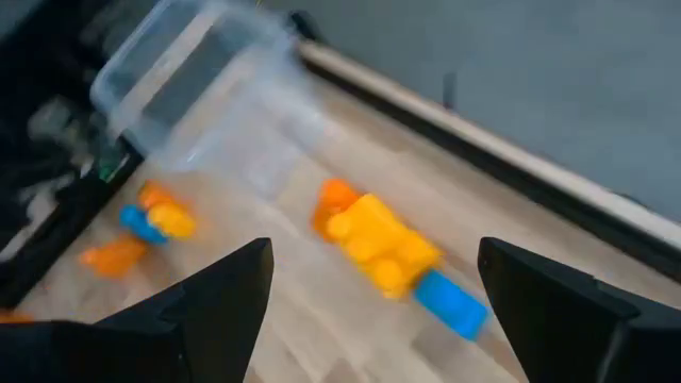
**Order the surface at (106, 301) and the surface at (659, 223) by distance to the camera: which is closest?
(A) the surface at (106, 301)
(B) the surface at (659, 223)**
B

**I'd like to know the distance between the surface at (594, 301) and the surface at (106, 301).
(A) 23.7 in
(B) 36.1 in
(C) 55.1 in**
A

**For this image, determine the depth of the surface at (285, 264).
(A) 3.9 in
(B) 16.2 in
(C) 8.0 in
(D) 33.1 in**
B

